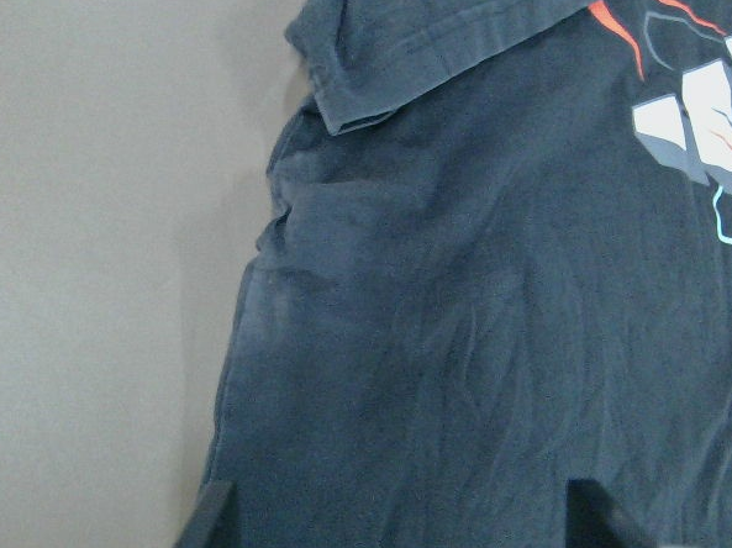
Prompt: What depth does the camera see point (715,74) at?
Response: ~12.5 inches

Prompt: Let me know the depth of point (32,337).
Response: ~7.2 inches

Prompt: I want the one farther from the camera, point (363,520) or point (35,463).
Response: point (363,520)

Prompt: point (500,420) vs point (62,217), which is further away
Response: point (500,420)

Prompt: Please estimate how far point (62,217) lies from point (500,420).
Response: ~7.2 inches

